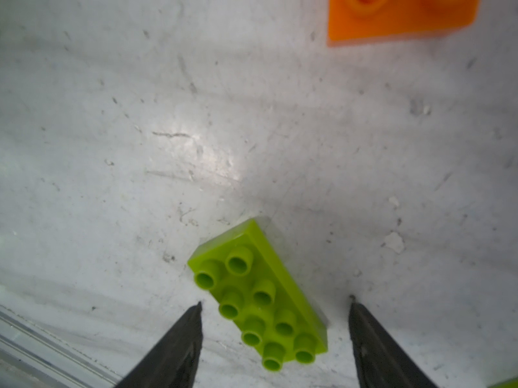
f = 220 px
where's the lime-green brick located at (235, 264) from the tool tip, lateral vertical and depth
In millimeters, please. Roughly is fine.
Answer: 17 mm to the left, 30 mm up and 1 mm back to reach the lime-green brick located at (235, 264).
